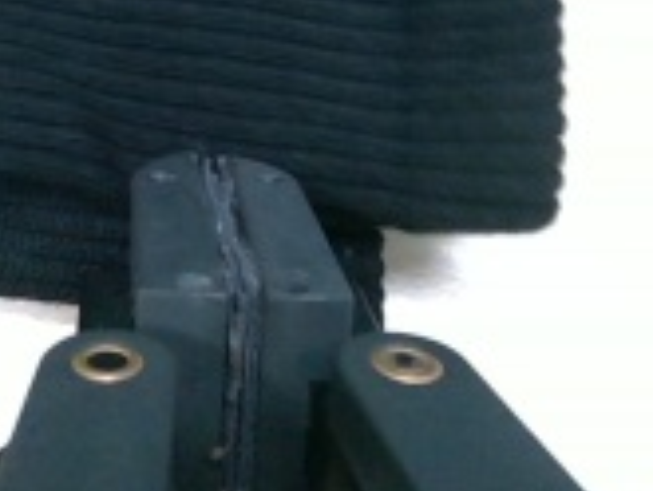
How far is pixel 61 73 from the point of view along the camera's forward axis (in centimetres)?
9.3

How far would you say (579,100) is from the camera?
5.32 inches

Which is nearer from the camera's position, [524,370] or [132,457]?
[132,457]

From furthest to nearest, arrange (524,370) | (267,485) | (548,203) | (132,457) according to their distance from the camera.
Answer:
1. (524,370)
2. (548,203)
3. (267,485)
4. (132,457)

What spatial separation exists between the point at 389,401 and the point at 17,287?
0.146ft

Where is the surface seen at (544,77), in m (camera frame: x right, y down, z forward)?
(0.024, -0.019, 0.103)

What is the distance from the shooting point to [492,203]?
0.328ft

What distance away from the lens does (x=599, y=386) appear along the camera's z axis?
0.431ft

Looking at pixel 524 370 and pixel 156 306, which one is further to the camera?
pixel 524 370

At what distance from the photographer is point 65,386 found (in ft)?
0.22

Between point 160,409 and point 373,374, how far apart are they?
0.02 meters

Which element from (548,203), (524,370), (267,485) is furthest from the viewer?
(524,370)

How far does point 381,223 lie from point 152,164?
2.6 centimetres

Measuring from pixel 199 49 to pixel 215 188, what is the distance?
16 mm

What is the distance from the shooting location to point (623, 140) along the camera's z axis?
13.6 cm

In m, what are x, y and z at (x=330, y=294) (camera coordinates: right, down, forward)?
(0.000, 0.004, 0.077)

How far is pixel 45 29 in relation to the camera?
9.3 centimetres

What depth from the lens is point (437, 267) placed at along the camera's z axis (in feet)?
0.41

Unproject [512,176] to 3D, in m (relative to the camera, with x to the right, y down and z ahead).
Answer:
(0.020, -0.008, 0.101)

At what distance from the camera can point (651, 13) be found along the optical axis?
13.9cm

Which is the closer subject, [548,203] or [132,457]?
[132,457]

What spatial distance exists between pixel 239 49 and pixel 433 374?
43 millimetres
